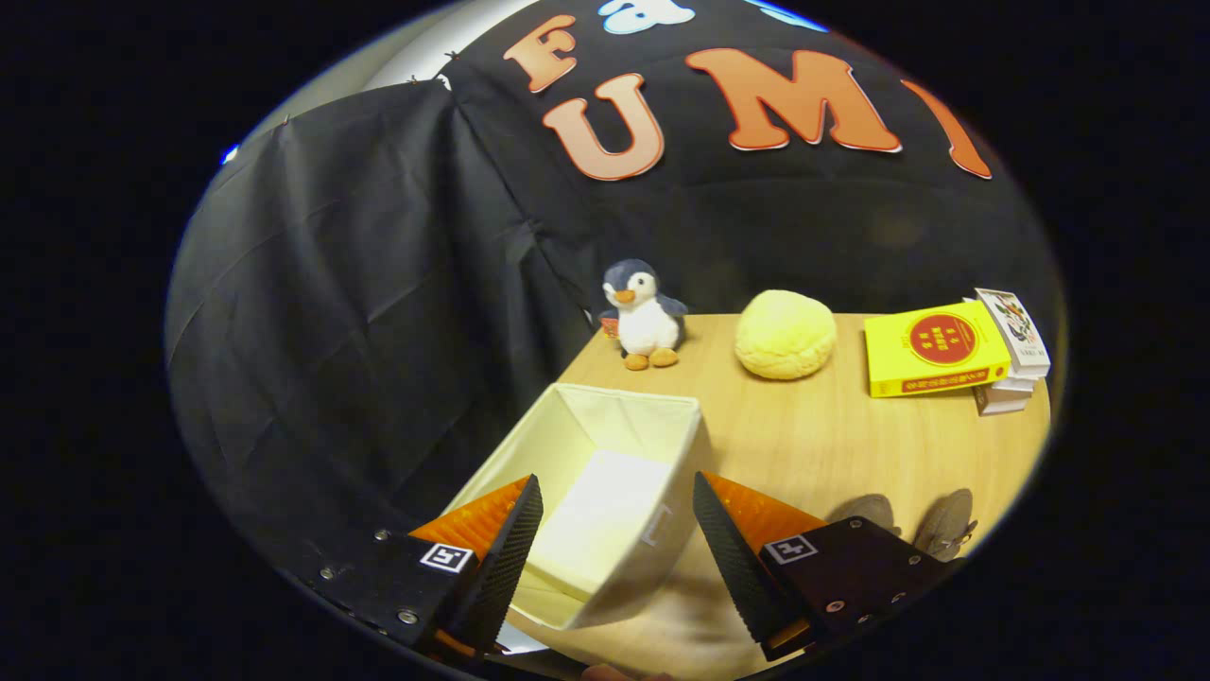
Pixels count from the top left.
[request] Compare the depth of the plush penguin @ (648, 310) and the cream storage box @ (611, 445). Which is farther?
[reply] The plush penguin.
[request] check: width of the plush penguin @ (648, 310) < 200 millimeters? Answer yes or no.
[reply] Yes.
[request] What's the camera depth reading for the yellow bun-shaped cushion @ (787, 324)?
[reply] 406 millimeters.
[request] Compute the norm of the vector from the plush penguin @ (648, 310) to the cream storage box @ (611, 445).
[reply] 288 millimeters.
